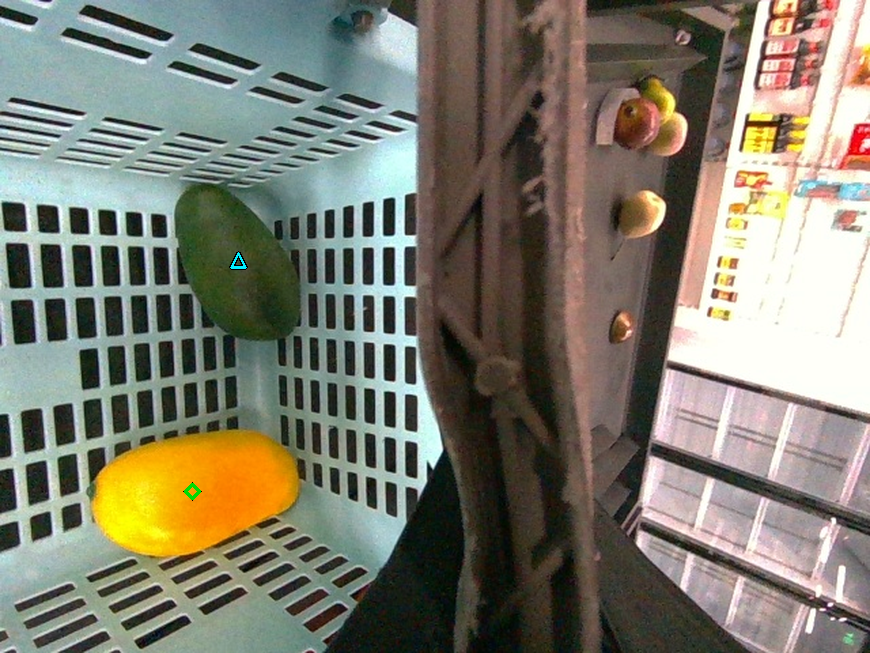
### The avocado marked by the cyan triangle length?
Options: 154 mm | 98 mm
98 mm

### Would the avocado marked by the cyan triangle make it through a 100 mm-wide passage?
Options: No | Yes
Yes

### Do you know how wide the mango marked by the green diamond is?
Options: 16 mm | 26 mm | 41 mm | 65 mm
65 mm

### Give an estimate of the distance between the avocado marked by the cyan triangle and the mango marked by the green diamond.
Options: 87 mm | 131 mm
131 mm

